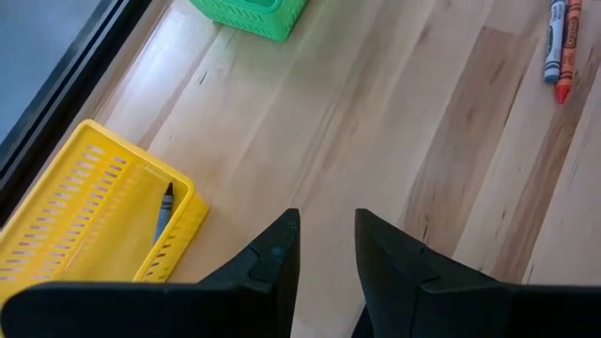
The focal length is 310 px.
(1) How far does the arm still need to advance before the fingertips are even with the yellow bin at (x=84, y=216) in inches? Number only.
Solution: 5.1
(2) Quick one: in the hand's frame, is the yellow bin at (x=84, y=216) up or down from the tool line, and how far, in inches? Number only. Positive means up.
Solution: -2.6
